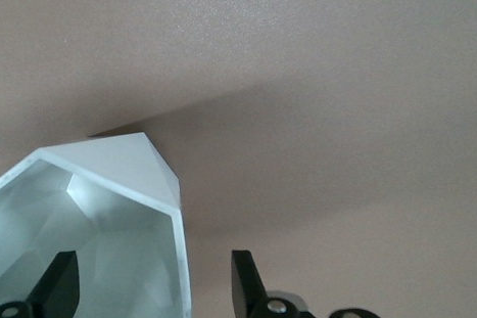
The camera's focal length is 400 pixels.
Relative to my gripper, is the cup near column 118, row 172 on the left or the right? Left
How far is the cup near column 118, row 172 displaced vertically from the end effector's aim, in the end effector frame (m)? Up 0.044 m
